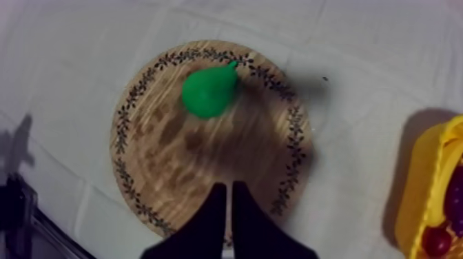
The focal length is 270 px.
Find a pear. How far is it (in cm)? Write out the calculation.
Location: (209, 89)
Endpoints: (206, 68), (220, 116)
Apparent span = √((220 - 206)² + (116 - 68)²) = 50 px
Real span ≈ 6.6 cm
Distance = focal length × real span / apparent span = 270 × 6.6 / 50 = 35.6 cm
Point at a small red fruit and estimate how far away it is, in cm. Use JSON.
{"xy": [437, 241], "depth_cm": 28.7}
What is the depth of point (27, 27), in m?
0.48
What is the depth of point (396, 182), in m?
0.34
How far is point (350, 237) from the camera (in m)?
0.34
